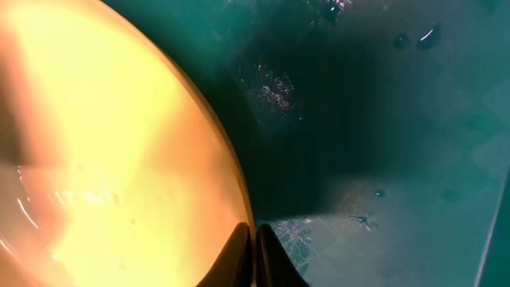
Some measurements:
What's the left-right and up-down distance between where the gripper is pointing and the plate at (103, 143)?
=> Lining up the fingers on the plate at (103, 143) means moving them 66mm left and 23mm up.
How far does the hand have to reach forward to get level with the plate at (103, 143)?
=> The approach-axis offset between the TCP and the plate at (103, 143) is 31mm.
